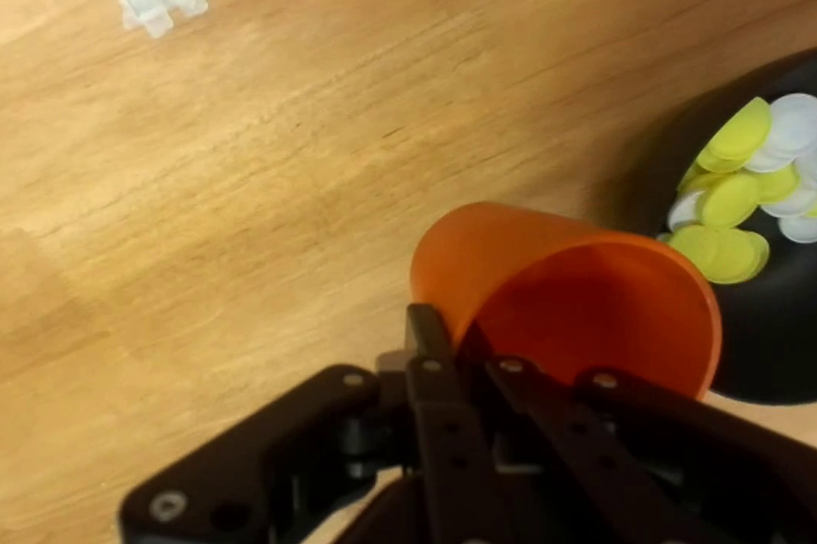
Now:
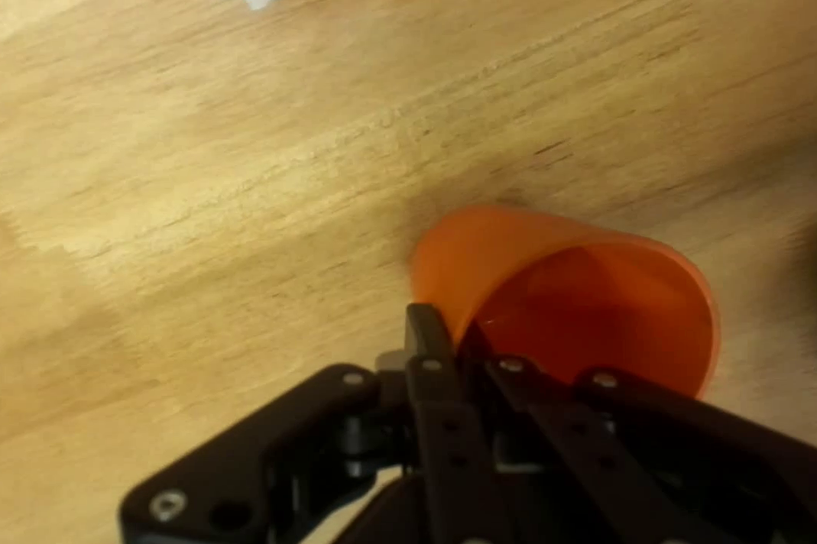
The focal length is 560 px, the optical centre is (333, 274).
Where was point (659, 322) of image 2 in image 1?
moved
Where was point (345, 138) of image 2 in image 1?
[236, 132]
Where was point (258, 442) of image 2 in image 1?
on the gripper
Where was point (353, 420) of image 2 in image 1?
on the gripper
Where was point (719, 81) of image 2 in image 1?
[512, 77]
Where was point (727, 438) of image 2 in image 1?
on the gripper
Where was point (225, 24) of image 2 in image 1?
[133, 49]
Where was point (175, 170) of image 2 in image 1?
[105, 163]
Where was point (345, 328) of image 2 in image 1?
[253, 281]
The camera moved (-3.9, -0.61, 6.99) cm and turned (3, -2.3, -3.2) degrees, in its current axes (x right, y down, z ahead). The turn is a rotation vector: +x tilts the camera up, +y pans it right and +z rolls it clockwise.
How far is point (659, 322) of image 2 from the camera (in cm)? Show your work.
Match in image 1: it moved, so can't triangulate
Estimated depth: about 16.2 cm
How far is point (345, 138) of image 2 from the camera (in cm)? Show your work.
Match in image 1: (236, 132)
Lens distortion: small
Without the rotation = (236, 132) rotated by (-3, 2.3, 3.2) degrees = (267, 159)
Parallax in x = 267 - 345 = -78 px
Pixels from centre = 267 - 333 = -66 px
Depth = (focal length * move right - pixels from centre * move ahead) / parallax = (560 * (-3.9) - (-66) * 6.99) / (-78) = (-2184 - (-461.34)) / (-78) = -1722.66 / (-78) = 22.1 cm
